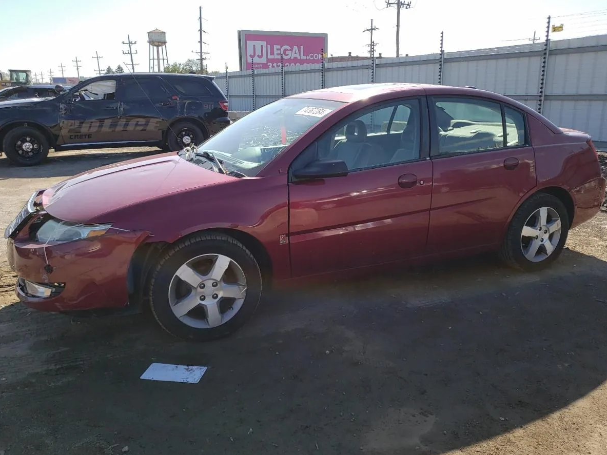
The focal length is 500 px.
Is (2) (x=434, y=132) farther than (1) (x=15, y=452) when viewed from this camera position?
Yes

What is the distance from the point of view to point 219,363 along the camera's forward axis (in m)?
3.20

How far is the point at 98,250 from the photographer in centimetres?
311

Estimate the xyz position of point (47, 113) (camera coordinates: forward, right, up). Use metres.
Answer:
(10.72, -5.48, 2.44)

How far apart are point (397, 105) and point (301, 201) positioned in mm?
1218

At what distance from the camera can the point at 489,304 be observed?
4.03 meters

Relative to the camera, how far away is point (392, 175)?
3.79m

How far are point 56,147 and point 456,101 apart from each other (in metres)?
9.65

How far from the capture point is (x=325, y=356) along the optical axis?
3.27m

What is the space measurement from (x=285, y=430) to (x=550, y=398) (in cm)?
151

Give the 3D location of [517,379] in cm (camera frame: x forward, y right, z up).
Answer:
(303, 128, -91)

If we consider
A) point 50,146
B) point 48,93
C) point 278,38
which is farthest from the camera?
point 278,38

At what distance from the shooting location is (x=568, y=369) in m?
3.14

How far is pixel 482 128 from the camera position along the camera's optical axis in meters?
4.30

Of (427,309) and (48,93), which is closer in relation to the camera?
(427,309)

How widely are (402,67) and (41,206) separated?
12.0 m

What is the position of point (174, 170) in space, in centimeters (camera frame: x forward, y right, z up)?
(386, -99, 44)

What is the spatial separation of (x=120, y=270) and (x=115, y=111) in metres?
8.96

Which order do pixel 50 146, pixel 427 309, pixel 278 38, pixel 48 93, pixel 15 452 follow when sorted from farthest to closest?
pixel 278 38
pixel 48 93
pixel 50 146
pixel 427 309
pixel 15 452

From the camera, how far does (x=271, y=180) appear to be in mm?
3470

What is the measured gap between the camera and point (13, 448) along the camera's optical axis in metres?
2.46

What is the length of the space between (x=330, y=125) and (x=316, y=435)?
7.02 ft

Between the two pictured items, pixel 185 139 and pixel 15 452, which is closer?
pixel 15 452
